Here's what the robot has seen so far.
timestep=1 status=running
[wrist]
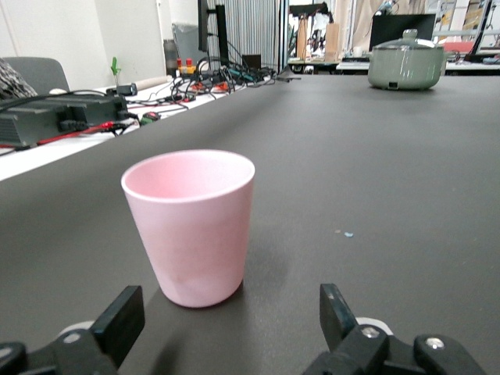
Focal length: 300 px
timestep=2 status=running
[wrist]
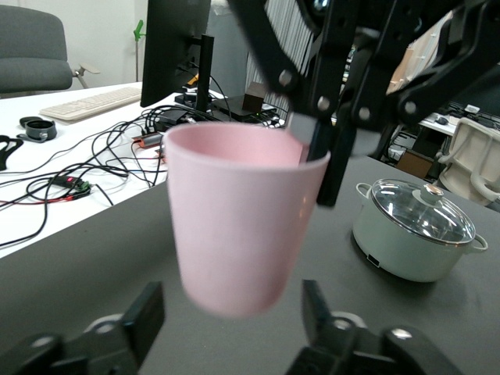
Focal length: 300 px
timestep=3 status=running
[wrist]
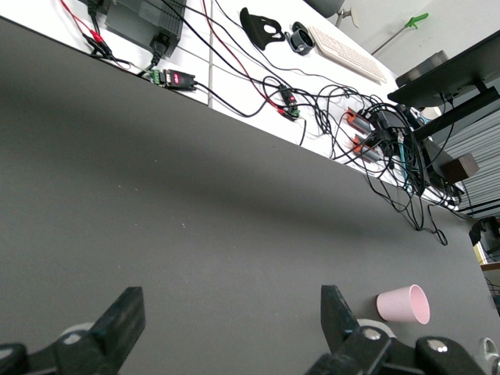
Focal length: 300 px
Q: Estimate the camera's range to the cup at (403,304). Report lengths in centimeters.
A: 61.6
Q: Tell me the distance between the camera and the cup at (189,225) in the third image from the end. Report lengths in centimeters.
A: 15.2
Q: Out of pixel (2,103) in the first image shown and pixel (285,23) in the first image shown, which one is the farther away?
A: pixel (285,23) in the first image shown
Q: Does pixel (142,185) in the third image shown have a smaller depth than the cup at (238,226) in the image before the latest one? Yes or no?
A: No
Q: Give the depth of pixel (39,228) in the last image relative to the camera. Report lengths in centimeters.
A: 34.6
